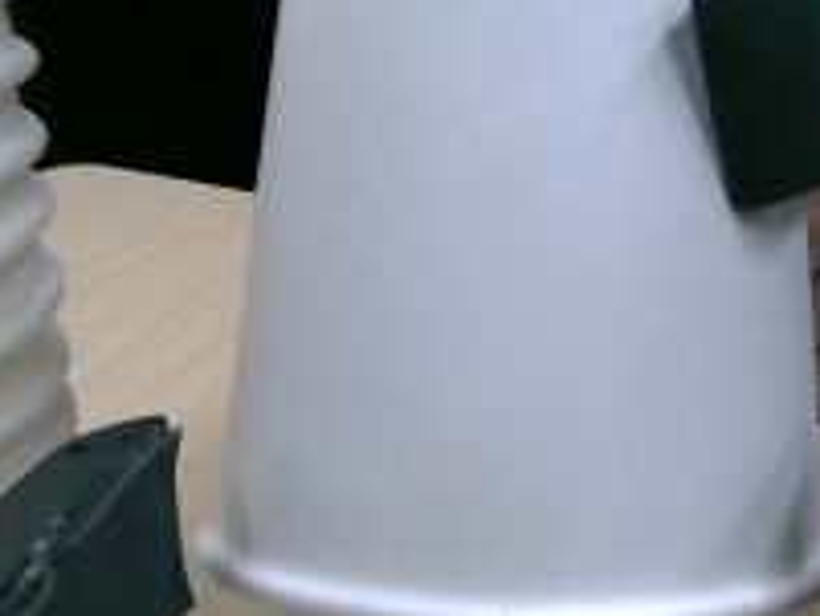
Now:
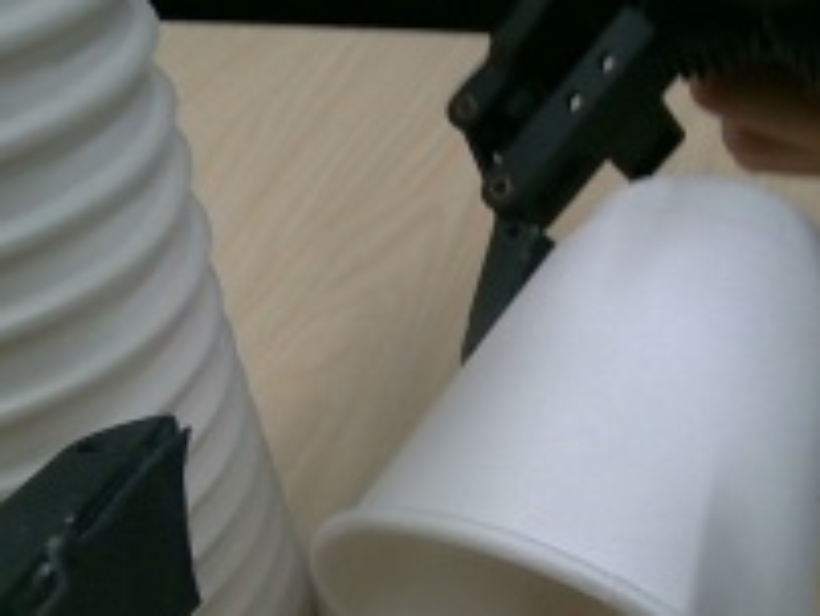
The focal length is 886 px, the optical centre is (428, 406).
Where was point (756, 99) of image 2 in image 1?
moved
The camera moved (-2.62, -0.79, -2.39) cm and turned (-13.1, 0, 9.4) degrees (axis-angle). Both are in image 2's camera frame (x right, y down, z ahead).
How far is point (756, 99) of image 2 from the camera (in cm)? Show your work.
Same point in image 1: it moved, so can't triangulate
Estimated depth ≈ 19.1 cm
